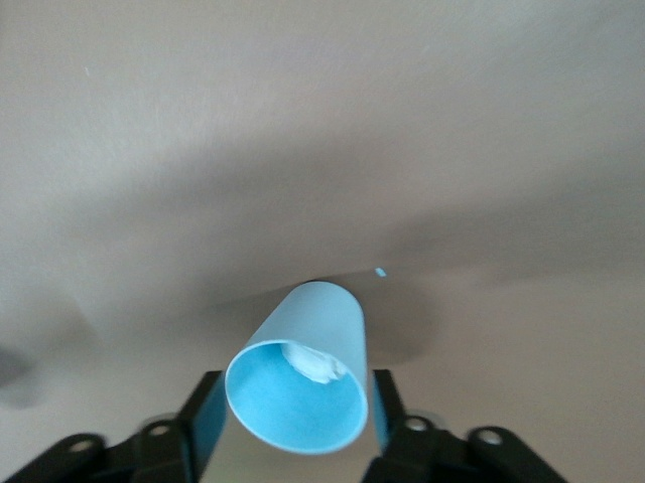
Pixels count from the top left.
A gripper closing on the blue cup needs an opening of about 6.5 cm.
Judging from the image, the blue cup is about 9.2 cm long.
